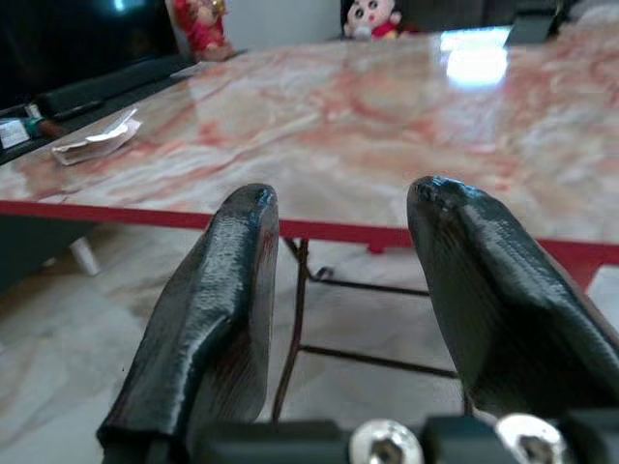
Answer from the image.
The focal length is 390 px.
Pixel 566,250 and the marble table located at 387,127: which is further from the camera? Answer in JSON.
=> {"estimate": "marble table located at 387,127"}
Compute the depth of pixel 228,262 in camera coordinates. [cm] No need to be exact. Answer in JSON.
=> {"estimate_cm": 6}
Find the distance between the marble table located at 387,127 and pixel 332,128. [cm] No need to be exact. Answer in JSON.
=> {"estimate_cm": 6}
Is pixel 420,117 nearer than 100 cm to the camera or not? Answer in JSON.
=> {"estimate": true}
